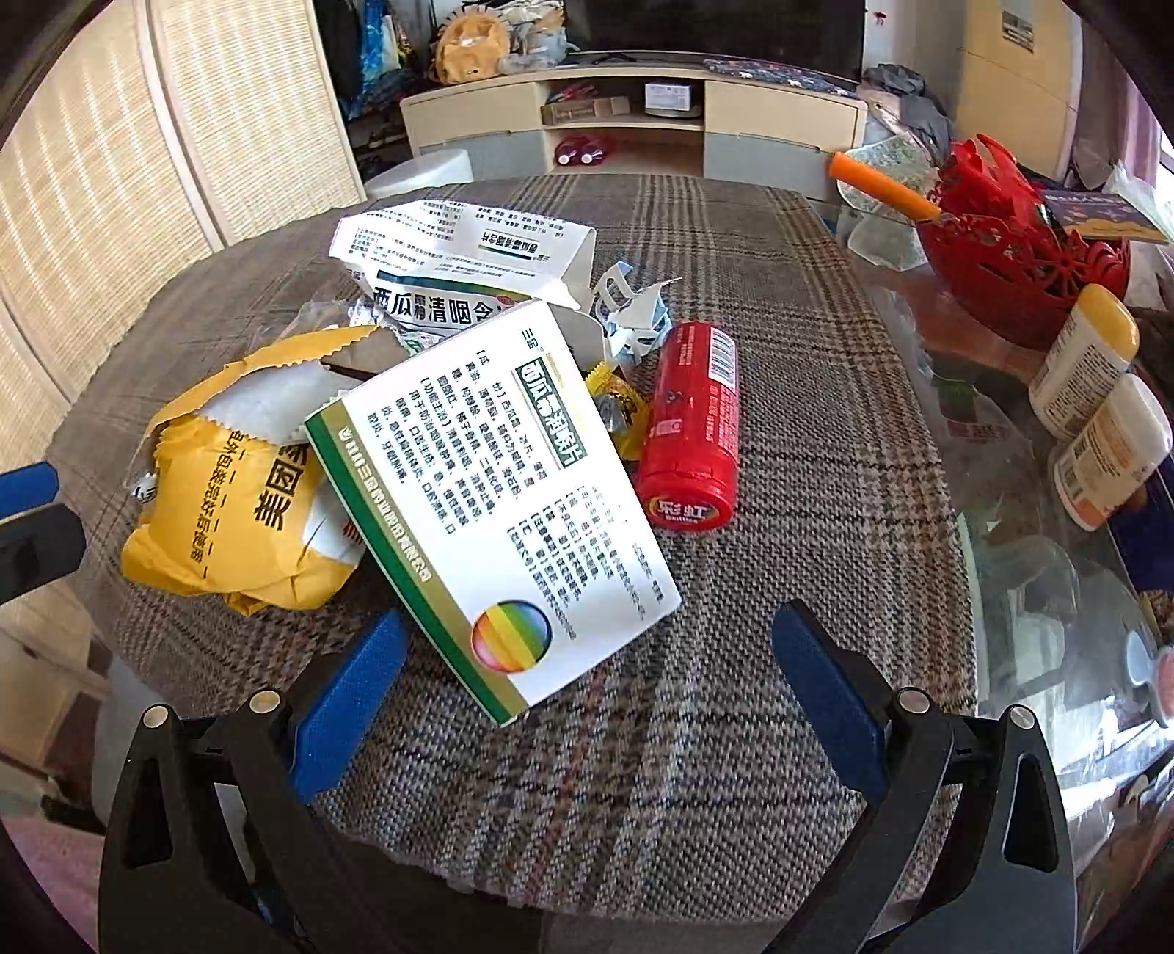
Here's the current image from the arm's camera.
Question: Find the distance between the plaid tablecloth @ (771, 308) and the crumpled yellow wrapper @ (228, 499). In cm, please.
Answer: 26.8 cm.

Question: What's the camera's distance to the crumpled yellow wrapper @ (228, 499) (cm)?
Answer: 9.4 cm.

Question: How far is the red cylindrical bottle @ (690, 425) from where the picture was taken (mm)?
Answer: 151 mm.

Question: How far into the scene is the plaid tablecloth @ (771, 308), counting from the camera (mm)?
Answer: 233 mm.

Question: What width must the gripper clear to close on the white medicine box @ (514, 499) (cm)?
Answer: 6.6 cm.

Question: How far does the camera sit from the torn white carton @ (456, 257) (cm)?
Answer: 20.8 cm.

